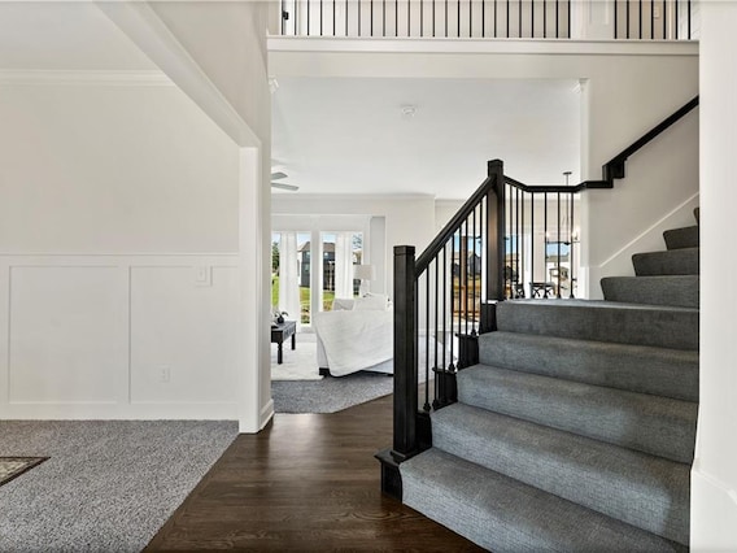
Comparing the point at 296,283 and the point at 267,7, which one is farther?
the point at 296,283

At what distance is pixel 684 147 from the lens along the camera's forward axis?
321cm

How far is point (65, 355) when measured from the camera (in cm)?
319

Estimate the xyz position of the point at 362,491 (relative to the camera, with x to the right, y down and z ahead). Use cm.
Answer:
(-3, 112, 207)

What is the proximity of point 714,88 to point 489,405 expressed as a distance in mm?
1691

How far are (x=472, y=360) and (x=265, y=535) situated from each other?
147 centimetres

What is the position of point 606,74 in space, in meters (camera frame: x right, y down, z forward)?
(1.97, -1.66, 3.26)

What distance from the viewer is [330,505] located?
1.95 m

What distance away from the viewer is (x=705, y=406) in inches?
37.5

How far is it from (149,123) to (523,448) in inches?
137

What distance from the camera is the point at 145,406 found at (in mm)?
3198

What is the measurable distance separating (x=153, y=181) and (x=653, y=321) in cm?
356

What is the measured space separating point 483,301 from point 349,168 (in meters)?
3.74

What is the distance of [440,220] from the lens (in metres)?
8.25

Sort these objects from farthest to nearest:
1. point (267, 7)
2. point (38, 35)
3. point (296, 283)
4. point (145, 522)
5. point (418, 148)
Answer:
1. point (296, 283)
2. point (418, 148)
3. point (267, 7)
4. point (38, 35)
5. point (145, 522)

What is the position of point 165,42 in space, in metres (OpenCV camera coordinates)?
(-0.83, -0.96, 1.64)

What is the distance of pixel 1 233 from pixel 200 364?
6.15ft

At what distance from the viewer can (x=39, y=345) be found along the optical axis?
319 cm

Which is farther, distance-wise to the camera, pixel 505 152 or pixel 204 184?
pixel 505 152

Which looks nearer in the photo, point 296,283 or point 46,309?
point 46,309

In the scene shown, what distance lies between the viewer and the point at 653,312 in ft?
6.74

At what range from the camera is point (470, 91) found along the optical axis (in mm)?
3462

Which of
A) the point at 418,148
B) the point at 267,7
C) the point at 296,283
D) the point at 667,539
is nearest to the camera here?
the point at 667,539
